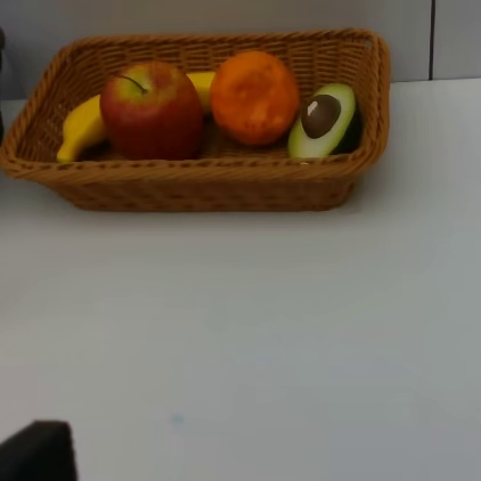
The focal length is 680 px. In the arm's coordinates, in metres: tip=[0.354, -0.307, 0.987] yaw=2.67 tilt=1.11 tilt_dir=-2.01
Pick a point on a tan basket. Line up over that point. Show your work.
Tan basket: at (192, 188)
Spot straight below the gripper: below the picture
Gap right in the picture ≈ -0.118 m
Gap up in the picture ≈ 0.337 m
Picture right, in the arm's axes = (cos(yaw), sin(yaw)) = (cos(2.67), sin(2.67)) = (-0.891, 0.454)
Picture up, in the arm's axes = (-sin(yaw), cos(yaw)) = (-0.454, -0.891)
Move = gap right × picture right + gap up × picture up = -0.118 × (-0.891, 0.454) + 0.337 × (-0.454, -0.891) = (-0.048, -0.354) m
New position = tip + move = (0.354, -0.307) + (-0.048, -0.354) = (0.306, -0.661) m
Length of the move = √((-0.048)² + (-0.354)²) = 0.357 m
Lined up before the move (within 0.02 m)? 0.357 ≥ 0.02, so no
